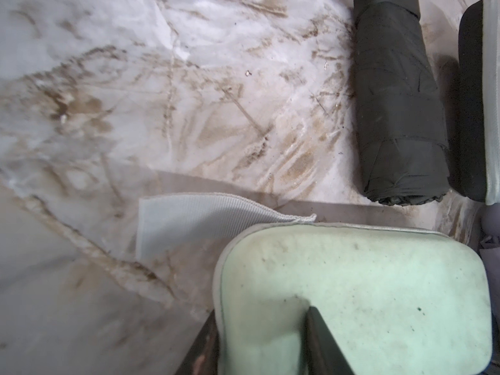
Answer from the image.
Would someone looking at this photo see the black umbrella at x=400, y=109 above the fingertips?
yes
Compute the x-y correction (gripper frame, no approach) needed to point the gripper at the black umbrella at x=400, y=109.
right by 8.0 cm, up by 7.4 cm
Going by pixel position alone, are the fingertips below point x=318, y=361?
no
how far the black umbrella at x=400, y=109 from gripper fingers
13.3 cm
